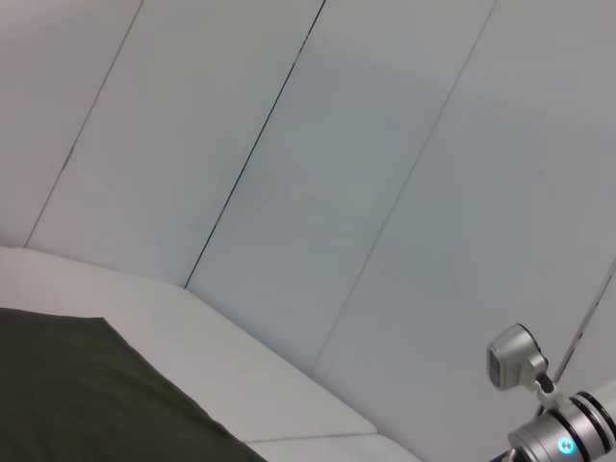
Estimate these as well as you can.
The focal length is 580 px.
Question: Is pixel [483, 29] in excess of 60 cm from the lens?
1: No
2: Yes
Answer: 2

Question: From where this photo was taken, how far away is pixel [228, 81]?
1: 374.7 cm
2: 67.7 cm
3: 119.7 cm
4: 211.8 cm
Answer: 3

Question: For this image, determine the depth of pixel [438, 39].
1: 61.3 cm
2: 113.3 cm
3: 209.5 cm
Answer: 2

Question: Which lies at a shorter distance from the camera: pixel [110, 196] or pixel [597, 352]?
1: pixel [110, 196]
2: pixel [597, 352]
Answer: 2

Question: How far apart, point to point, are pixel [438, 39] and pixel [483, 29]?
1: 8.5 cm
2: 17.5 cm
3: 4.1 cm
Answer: 1

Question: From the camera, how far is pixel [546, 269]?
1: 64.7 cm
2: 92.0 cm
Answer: 2

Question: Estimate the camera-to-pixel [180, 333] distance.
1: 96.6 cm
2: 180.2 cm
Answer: 1

